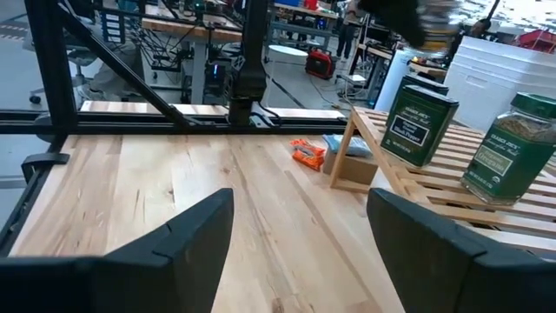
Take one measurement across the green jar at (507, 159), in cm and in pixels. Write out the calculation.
Actual size ≈ 10.8 cm
Edges: (482, 199), (549, 98)
Size in pixels = √((549 - 482)² + (199 - 98)²) = 121 px
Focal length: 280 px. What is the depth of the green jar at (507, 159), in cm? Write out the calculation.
Distance = focal length · actual size / size in pixels = 280 · 10.8 / 121 = 25.0 cm
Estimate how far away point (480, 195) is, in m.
0.291
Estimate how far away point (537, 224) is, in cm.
26.9
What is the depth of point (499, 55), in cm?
103.8
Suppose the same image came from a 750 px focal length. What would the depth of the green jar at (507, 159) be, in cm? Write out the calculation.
Distance = focal length · actual size / size in pixels = 750 · 10.8 / 121 = 66.9 cm
